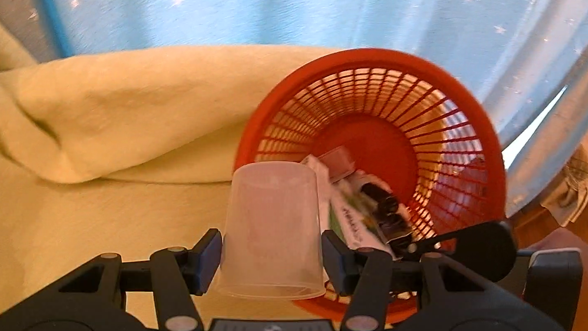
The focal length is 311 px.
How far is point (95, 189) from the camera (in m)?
0.361
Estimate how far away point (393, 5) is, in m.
0.429
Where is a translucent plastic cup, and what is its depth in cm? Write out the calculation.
Location: (274, 226)
Edges: (271, 299), (278, 161)
Size in the image = sqrt((278 - 271)**2 + (299 - 161)**2) = 138 px
True size ~ 6.7 cm
Distance from the camera = focal length * true size / size in the image = 311 * 6.7 / 138 = 15.1 cm
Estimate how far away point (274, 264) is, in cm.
13.0
